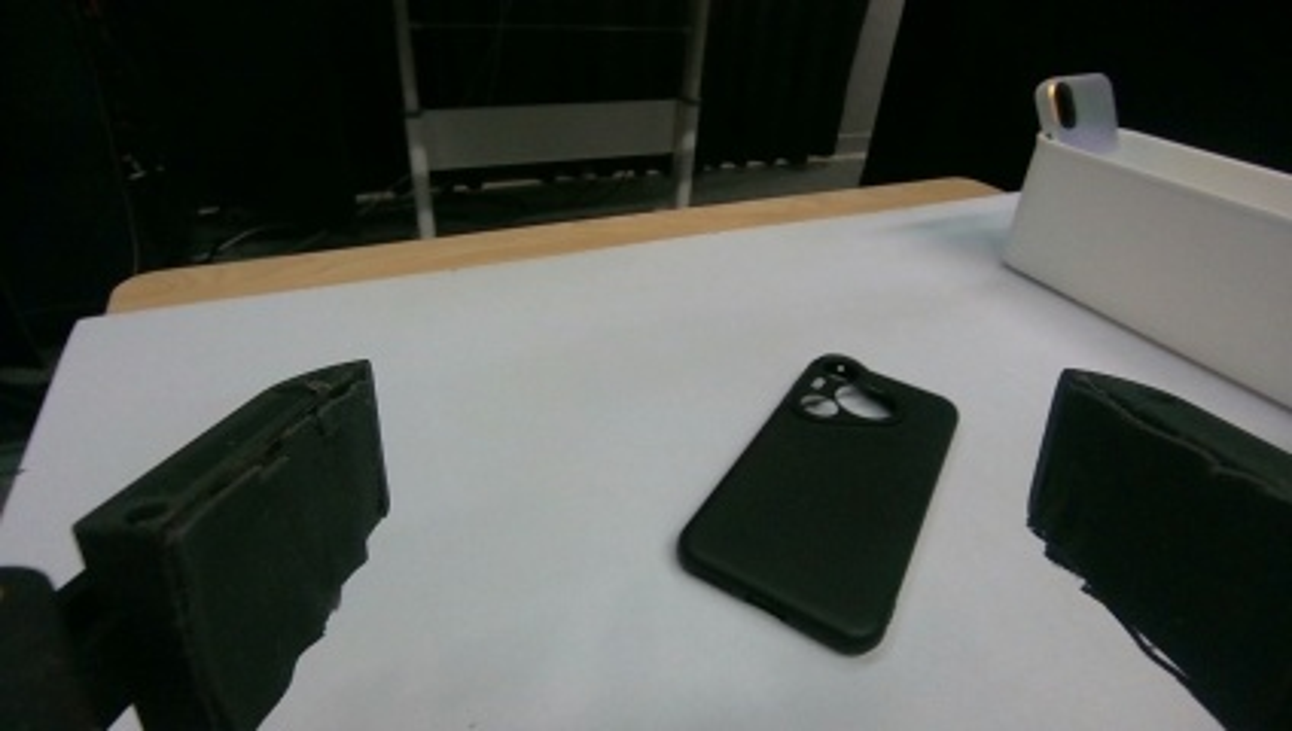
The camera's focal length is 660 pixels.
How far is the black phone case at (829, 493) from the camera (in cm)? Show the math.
Actual size ~ 7.5 cm
Edge pixels: (744, 451), (916, 537)
Apparent size = sqrt((916 - 744)**2 + (537 - 451)**2) = 192 px
Depth = focal length * actual size / apparent size = 660 * 7.5 / 192 = 25.8 cm
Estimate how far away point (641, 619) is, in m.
0.23
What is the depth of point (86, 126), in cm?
105.4
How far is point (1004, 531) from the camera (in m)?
0.27
